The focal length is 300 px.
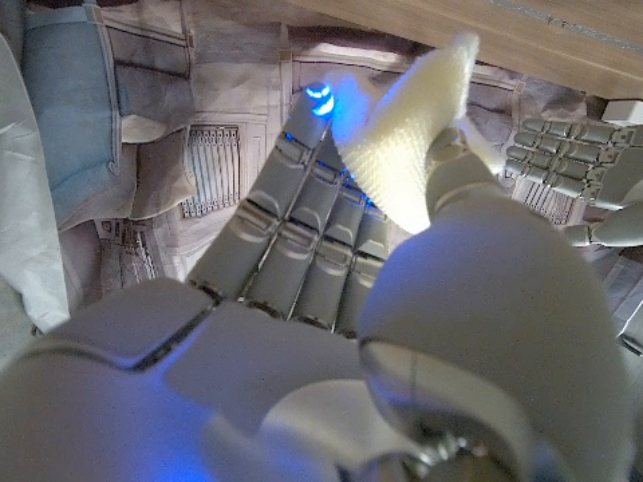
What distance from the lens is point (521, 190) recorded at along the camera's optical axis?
79.1 cm

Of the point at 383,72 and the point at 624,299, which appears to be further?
the point at 624,299

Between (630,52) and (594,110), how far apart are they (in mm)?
343

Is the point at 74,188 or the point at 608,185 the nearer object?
the point at 608,185

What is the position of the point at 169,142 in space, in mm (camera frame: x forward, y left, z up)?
(654, 319, 191)

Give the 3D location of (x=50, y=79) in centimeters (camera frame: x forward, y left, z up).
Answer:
(57.5, 48.9, 26.9)

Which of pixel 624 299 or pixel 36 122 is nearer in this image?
pixel 36 122

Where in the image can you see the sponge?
(417, 114)

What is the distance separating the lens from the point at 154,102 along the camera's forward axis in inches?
25.68

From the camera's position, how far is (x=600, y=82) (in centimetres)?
62.0

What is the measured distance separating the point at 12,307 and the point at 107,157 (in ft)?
1.229

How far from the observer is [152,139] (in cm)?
68.2

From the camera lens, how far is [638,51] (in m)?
0.451

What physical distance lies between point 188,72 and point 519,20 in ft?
1.913

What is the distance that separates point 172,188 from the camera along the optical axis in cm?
66.2

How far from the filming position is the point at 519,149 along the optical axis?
38.6cm

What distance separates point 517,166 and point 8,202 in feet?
2.892

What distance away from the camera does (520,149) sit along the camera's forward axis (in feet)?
1.265
